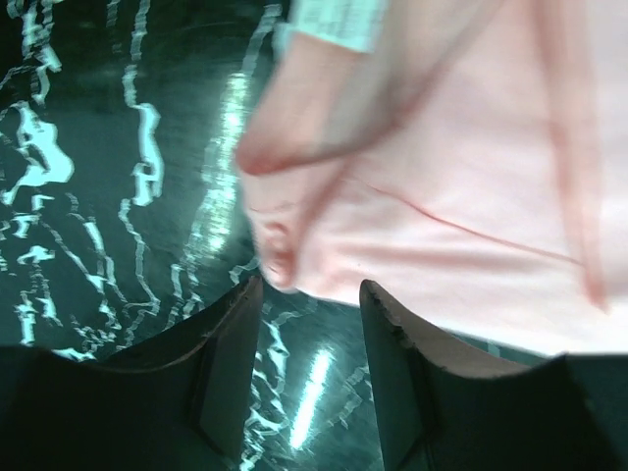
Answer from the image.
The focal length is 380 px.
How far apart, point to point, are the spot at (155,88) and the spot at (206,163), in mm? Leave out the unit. 39
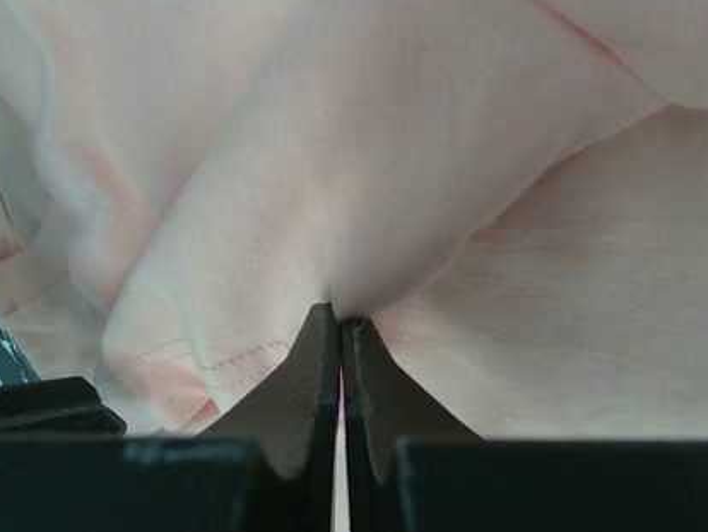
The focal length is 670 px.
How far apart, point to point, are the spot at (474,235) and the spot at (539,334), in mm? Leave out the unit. 25
